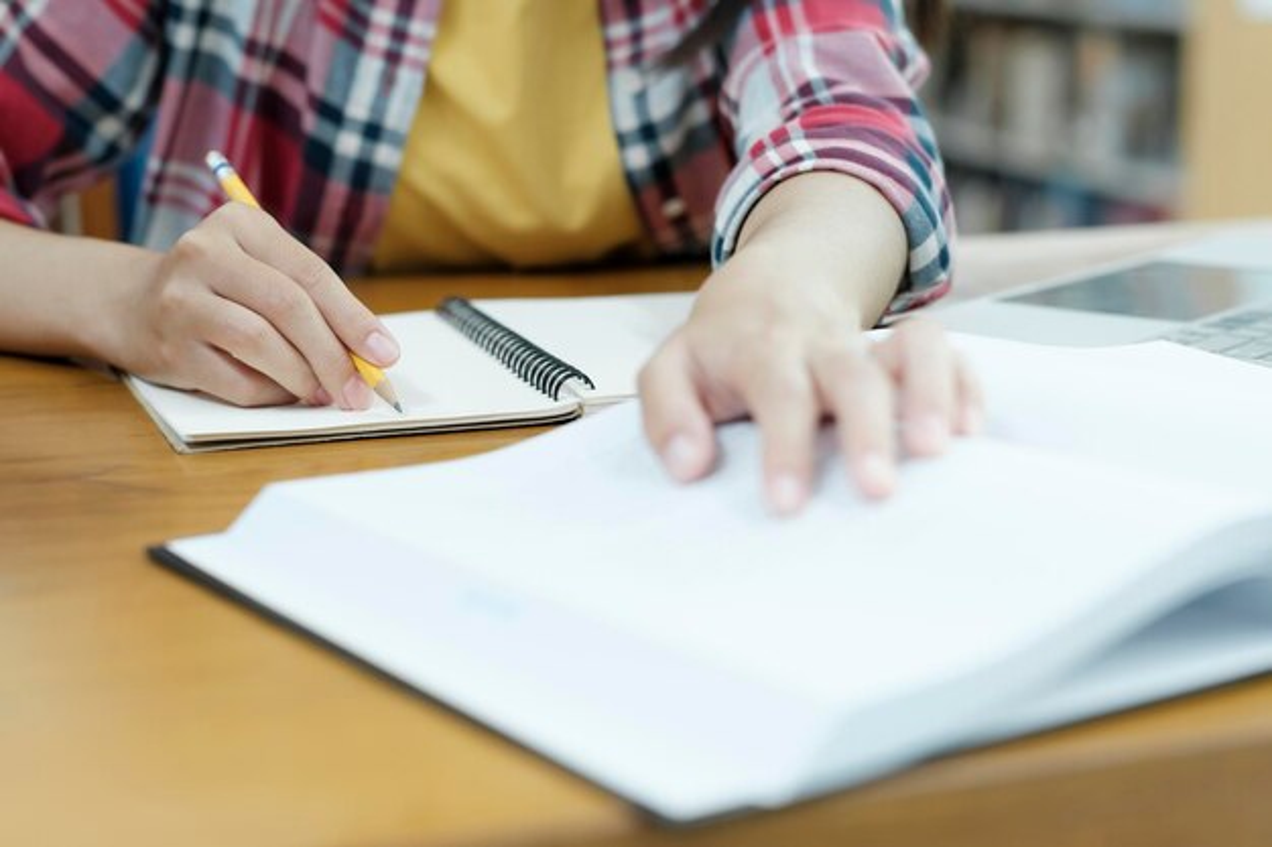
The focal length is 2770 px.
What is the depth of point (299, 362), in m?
0.995
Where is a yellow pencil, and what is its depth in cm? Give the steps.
Pixel: (246, 198)
Edges: (208, 151), (403, 413)
Size in pixels = sqrt((403 - 208)**2 + (413 - 151)**2) = 327 px
True size ~ 12.5 cm
Depth = focal length * true size / size in pixels = 2770 * 12.5 / 327 = 105.9 cm
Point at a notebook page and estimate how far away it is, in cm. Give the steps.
Pixel: (417, 382)
Edges: (157, 415), (567, 403)
Size in pixels = sqrt((567 - 157)**2 + (415 - 403)**2) = 410 px
True size ~ 15.1 cm
Depth = focal length * true size / size in pixels = 2770 * 15.1 / 410 = 102.0 cm
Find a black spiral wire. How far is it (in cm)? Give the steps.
Pixel: (511, 348)
Edges: (441, 303), (594, 386)
Size in pixels = sqrt((594 - 441)**2 + (386 - 303)**2) = 174 px
True size ~ 6.7 cm
Depth = focal length * true size / size in pixels = 2770 * 6.7 / 174 = 106.7 cm
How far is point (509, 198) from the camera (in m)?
1.363
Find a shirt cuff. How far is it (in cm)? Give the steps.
Pixel: (864, 167)
Edges: (740, 161), (951, 228)
Size in pixels = sqrt((951 - 740)**2 + (228 - 161)**2) = 221 px
True size ~ 9.0 cm
Depth = focal length * true size / size in pixels = 2770 * 9.0 / 221 = 112.8 cm
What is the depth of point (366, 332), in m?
0.993
